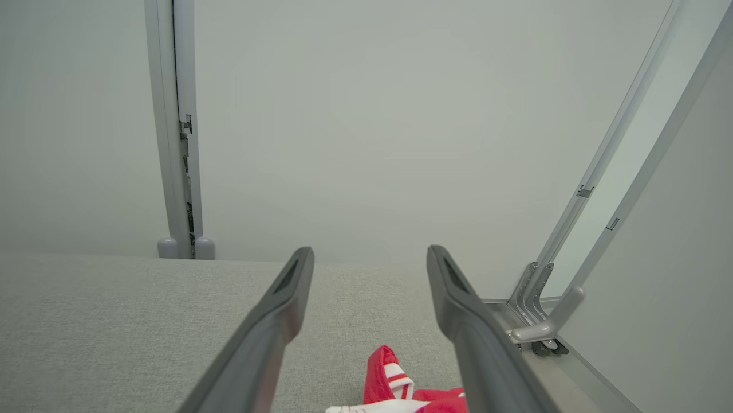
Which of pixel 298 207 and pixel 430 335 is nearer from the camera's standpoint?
pixel 430 335

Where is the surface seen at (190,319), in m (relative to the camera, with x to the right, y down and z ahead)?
(-0.175, 0.091, 0.278)

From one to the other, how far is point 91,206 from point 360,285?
21.35 inches

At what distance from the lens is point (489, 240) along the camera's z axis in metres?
0.759

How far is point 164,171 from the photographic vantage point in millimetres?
517

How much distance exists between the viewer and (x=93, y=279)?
11.92 inches

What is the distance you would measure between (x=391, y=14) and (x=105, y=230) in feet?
2.218

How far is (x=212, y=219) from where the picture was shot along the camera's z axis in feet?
1.910

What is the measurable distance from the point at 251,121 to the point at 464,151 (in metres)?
0.442

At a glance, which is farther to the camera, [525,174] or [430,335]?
[525,174]

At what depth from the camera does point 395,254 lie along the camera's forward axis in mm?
713

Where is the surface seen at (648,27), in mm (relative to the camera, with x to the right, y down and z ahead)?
(601, -425, 557)

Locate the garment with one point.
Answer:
(394, 390)

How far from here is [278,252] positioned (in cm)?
64.4

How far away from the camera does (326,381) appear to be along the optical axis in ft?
0.816

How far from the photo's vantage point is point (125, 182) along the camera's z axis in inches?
20.15

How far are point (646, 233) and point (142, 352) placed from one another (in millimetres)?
847

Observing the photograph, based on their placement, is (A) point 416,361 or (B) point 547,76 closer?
(A) point 416,361
